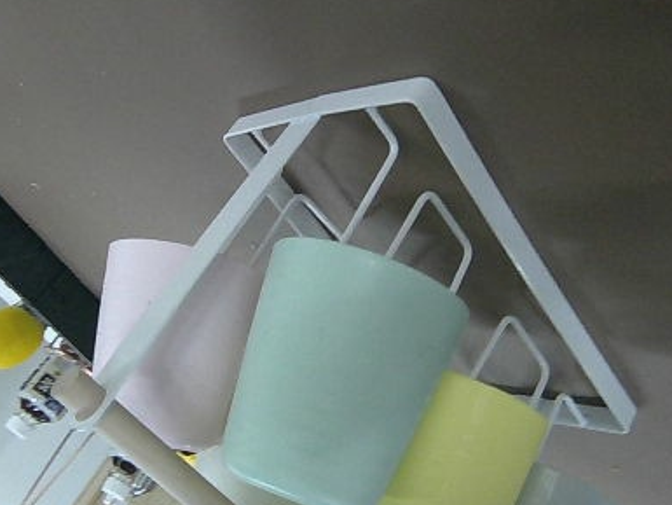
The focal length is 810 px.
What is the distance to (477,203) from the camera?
347mm

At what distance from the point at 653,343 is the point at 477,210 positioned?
0.338 feet

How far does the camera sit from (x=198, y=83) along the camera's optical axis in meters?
0.413

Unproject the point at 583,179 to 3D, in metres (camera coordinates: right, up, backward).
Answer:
(0.098, 0.029, -0.326)

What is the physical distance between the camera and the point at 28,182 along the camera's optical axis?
633mm

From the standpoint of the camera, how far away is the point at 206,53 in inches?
15.36

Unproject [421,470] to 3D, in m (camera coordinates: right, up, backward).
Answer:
(0.032, -0.082, -0.304)

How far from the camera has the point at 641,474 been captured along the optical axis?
481 mm

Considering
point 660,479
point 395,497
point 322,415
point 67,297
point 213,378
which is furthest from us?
point 67,297

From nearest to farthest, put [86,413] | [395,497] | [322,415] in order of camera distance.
[322,415]
[86,413]
[395,497]

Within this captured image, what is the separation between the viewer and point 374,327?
10.49 inches

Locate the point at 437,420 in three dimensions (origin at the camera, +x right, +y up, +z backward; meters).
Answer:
(0.038, -0.063, -0.308)

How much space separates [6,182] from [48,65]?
21.6 centimetres

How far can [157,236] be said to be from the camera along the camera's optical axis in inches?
23.09

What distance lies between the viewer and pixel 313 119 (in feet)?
1.186

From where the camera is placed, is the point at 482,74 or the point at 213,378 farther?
the point at 213,378

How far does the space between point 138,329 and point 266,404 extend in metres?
0.068

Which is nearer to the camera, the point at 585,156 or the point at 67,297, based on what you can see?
the point at 585,156

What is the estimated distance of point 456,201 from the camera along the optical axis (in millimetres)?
377

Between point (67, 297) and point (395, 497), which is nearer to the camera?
point (395, 497)

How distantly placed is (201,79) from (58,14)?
93 mm

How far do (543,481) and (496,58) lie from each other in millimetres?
177

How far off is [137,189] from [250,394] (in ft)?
0.990
